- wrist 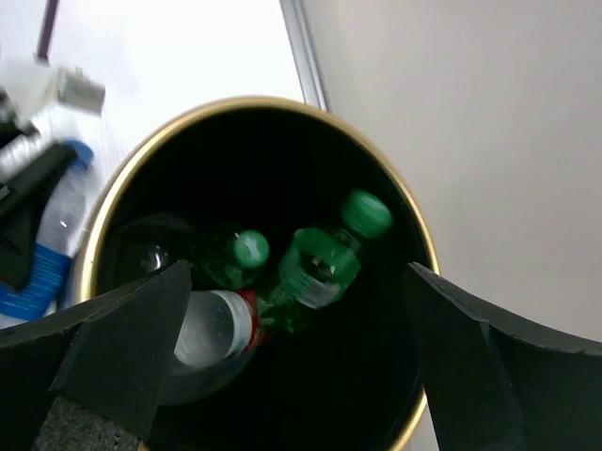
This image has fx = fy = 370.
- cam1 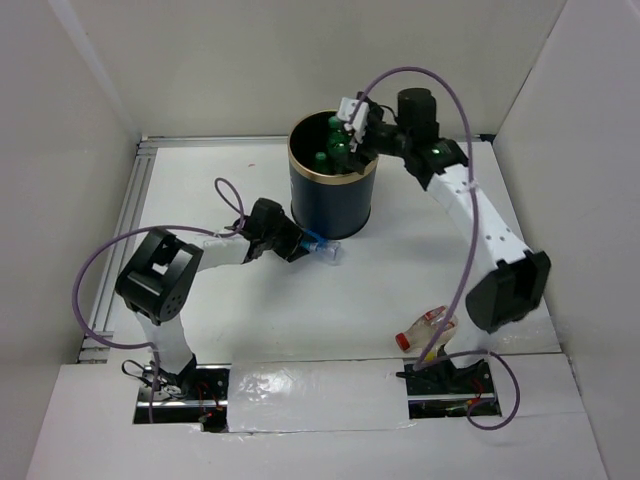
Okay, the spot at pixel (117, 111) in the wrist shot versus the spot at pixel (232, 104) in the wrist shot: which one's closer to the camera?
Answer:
Checking the spot at pixel (117, 111) in the wrist shot against the spot at pixel (232, 104) in the wrist shot, the one with less depth is the spot at pixel (232, 104) in the wrist shot.
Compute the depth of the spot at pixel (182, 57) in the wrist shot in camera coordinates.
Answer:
Seen from the camera, the spot at pixel (182, 57) in the wrist shot lies at a depth of 47.7 cm.
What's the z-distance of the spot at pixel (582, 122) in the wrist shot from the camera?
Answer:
The range from the camera to the spot at pixel (582, 122) in the wrist shot is 33.6 cm.
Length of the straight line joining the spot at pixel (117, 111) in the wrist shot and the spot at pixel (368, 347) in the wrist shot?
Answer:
A string stretched from the spot at pixel (117, 111) in the wrist shot to the spot at pixel (368, 347) in the wrist shot would measure 37.1 cm.
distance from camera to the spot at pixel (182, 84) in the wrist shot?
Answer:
Looking through the camera, the spot at pixel (182, 84) in the wrist shot is about 47.0 cm away.
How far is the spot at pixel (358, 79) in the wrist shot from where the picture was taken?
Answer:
The distance from the camera to the spot at pixel (358, 79) in the wrist shot is 55.3 cm.
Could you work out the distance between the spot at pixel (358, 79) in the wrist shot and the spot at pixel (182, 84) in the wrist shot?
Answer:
In the real scene, the spot at pixel (358, 79) in the wrist shot and the spot at pixel (182, 84) in the wrist shot are separated by 25.3 cm, point to point.
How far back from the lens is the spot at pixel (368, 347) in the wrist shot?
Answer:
The scene depth at the spot at pixel (368, 347) in the wrist shot is 27.9 cm.
